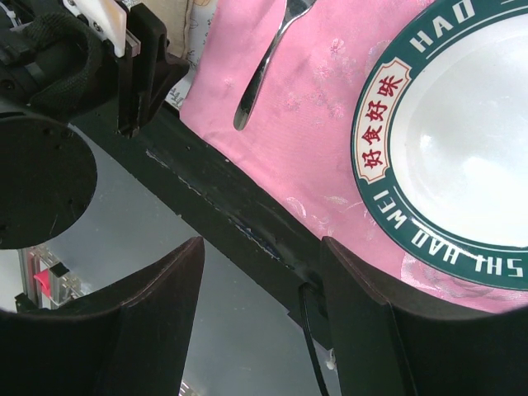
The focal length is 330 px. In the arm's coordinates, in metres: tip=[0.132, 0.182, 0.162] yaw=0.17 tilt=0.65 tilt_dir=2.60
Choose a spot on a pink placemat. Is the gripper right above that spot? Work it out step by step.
Pink placemat: at (292, 148)
Where the gripper would land: (353, 154)
Gap right in the picture ≈ -0.054 m
Gap up in the picture ≈ -0.003 m
Picture right, in the arm's axes = (cos(yaw), sin(yaw)) = (cos(0.17), sin(0.17)) = (0.986, 0.169)
Picture up, in the arm's axes = (-sin(yaw), cos(yaw)) = (-0.169, 0.986)
Move = gap right * picture right + gap up * picture up = -0.054 * (0.986, 0.169) + (-0.003) * (-0.169, 0.986) = (-0.053, -0.012) m
Target = tip + move = (0.132, 0.182) + (-0.053, -0.012) = (0.079, 0.170) m
Length of the move = sqrt((-0.053)^2 + (-0.012)^2) = 0.054 m
Lined up (within 0.02 m)? 0.054 >= 0.02, so no
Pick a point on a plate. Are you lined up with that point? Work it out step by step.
Plate: at (439, 146)
Where the gripper would land: (353, 154)
Gap right in the picture ≈ 0.060 m
Gap up in the picture ≈ 0.017 m
Picture right, in the arm's axes = (cos(yaw), sin(yaw)) = (cos(0.17), sin(0.17)) = (0.986, 0.169)
Picture up, in the arm's axes = (-sin(yaw), cos(yaw)) = (-0.169, 0.986)
Move = gap right * picture right + gap up * picture up = 0.060 * (0.986, 0.169) + 0.017 * (-0.169, 0.986) = (0.056, 0.027) m
Target = tip + move = (0.132, 0.182) + (0.056, 0.027) = (0.188, 0.209) m
Length of the move = sqrt(0.056^2 + 0.027^2) = 0.062 m
Lined up (within 0.02 m)? 0.062 >= 0.02, so no
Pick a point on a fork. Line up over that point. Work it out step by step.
Fork: at (244, 109)
Where the gripper would land: (353, 154)
Gap right in the picture ≈ -0.102 m
Gap up in the picture ≈ 0.027 m
Picture right, in the arm's axes = (cos(yaw), sin(yaw)) = (cos(0.17), sin(0.17)) = (0.986, 0.169)
Picture up, in the arm's axes = (-sin(yaw), cos(yaw)) = (-0.169, 0.986)
Move = gap right * picture right + gap up * picture up = -0.102 * (0.986, 0.169) + 0.027 * (-0.169, 0.986) = (-0.105, 0.009) m
Target = tip + move = (0.132, 0.182) + (-0.105, 0.009) = (0.027, 0.191) m
Length of the move = sqrt((-0.105)^2 + 0.009^2) = 0.105 m
Lined up to begin with (within 0.02 m)? 0.105 >= 0.02, so no
